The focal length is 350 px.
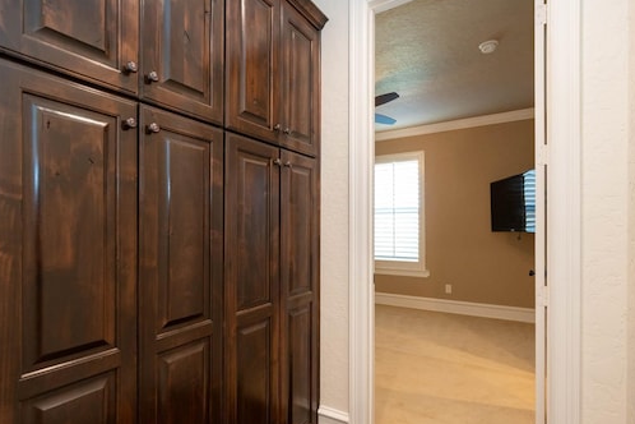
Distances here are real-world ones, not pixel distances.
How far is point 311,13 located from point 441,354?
309 centimetres

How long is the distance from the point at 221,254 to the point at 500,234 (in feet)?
14.1

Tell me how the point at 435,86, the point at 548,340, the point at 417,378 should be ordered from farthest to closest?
the point at 435,86
the point at 417,378
the point at 548,340

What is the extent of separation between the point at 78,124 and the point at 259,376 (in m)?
1.21

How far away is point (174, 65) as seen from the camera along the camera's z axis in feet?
3.98

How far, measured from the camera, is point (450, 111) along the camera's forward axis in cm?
456

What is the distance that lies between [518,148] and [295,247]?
154 inches

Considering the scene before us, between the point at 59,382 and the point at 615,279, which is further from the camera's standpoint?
the point at 615,279

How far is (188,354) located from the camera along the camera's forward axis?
1.24m

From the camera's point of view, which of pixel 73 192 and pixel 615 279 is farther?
pixel 615 279

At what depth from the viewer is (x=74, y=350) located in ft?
3.08

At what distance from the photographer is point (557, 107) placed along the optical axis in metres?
1.53

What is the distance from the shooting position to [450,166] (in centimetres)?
497

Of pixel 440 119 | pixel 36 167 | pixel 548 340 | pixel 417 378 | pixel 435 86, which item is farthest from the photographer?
pixel 440 119

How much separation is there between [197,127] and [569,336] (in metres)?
1.73

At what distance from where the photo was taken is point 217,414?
134cm

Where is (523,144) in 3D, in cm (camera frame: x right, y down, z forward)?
(261, -84, 449)

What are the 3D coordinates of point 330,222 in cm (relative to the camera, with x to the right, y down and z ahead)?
(8, 6, 203)

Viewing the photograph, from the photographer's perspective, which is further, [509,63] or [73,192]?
[509,63]

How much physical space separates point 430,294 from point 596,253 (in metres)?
3.82

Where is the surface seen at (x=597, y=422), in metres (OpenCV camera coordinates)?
(1.15, 0.86, 1.43)

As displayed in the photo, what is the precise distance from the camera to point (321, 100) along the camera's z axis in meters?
2.08

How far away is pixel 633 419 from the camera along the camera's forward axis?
1.31 metres
